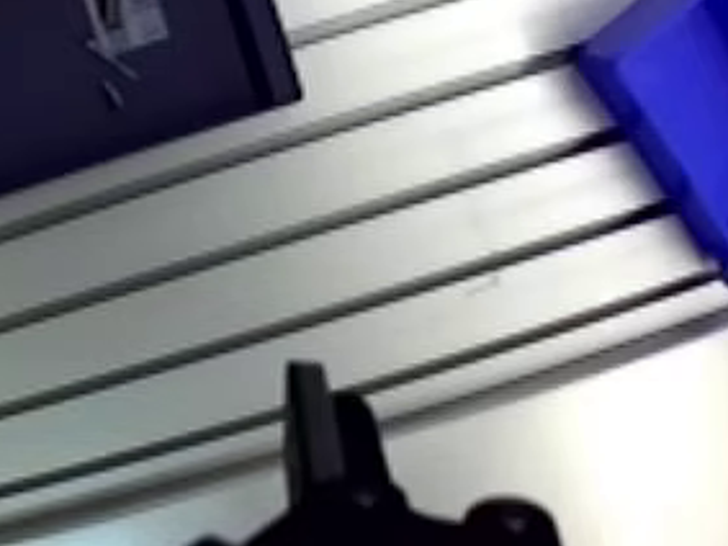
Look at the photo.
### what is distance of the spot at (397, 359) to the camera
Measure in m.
0.567 m.

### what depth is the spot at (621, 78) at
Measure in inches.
18.1 in.

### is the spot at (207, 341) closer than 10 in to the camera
No.

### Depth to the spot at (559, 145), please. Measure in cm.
54.2 cm.

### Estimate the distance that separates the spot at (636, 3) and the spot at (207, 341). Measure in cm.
30.3 cm.

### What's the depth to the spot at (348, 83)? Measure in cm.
51.6 cm.

